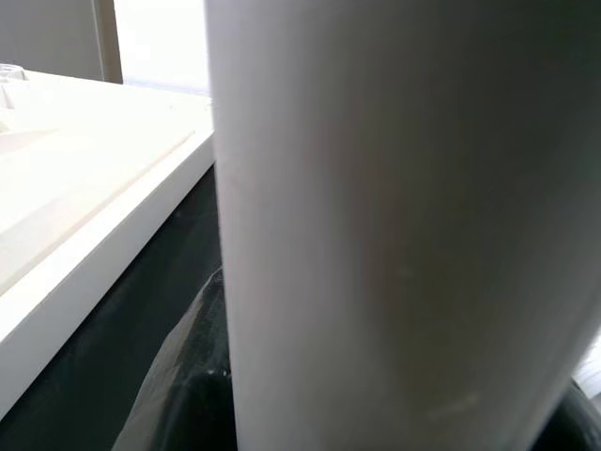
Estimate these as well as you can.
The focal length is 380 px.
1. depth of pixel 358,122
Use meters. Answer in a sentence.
Pixel 358,122 is at a depth of 0.048 m.
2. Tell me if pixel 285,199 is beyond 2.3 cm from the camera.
Yes
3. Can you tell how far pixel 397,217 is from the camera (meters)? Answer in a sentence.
Pixel 397,217 sits 0.049 m from the camera.
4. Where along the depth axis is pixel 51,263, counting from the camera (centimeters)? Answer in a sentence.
The camera is separated from pixel 51,263 by 18.2 cm.
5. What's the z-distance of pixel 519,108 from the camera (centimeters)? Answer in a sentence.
The z-distance from the camera to pixel 519,108 is 4.4 cm.
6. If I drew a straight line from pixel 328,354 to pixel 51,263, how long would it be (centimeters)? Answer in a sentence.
From pixel 328,354 to pixel 51,263 it is 17.4 cm.
